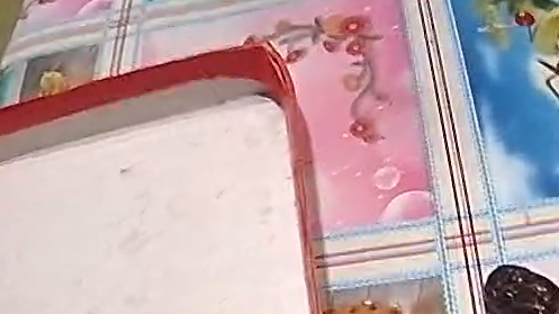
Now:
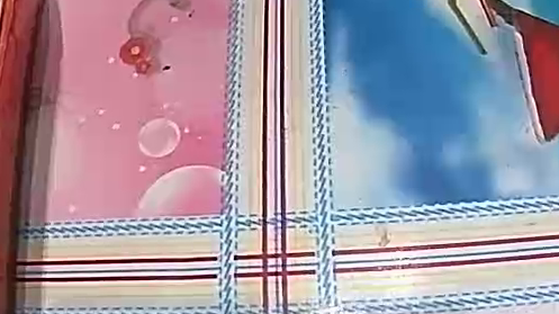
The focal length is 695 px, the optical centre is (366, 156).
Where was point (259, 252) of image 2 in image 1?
[458, 234]
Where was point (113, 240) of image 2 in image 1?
[368, 238]
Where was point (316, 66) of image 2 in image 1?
[474, 128]
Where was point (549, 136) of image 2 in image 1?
out of view
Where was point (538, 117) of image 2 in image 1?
out of view
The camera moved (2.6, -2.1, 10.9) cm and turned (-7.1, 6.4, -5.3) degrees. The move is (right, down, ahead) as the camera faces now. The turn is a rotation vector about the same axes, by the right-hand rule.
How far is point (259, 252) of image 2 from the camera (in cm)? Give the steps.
Same point in image 1: (458, 234)
Lens distortion: small
Corrected for the turn = (458, 234) rotated by (7.1, -6.4, 5.3) degrees = (376, 152)
Parallax in x = 376 - 259 = 117 px
Pixels from centre = 376 - 366 = 10 px
Depth = (focal length × move right - pixels from centre × move ahead) / parallax = (695 × 2.6 - 10 × 10.9) / 117 = (1807 - 109) / 117 = 1698 / 117 = 14.5 cm
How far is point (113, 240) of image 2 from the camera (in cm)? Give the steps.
Same point in image 1: (368, 238)
Lens distortion: too large to triangulate
Depth by eye ≈ 14.0 cm
